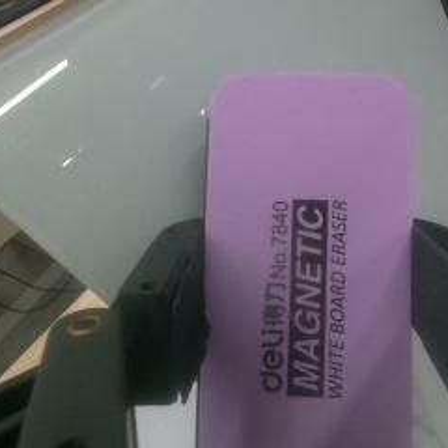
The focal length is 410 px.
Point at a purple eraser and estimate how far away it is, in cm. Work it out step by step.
Position in the image: (305, 379)
Edges: (206, 261), (409, 261)
Size in pixels = 409 - 206 = 203 px
True size ≈ 4.2 cm
Depth = focal length · true size / size in pixels = 410 · 4.2 / 203 = 8.5 cm
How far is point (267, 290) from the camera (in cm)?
8.2
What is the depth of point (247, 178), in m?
0.084
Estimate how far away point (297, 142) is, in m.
0.085
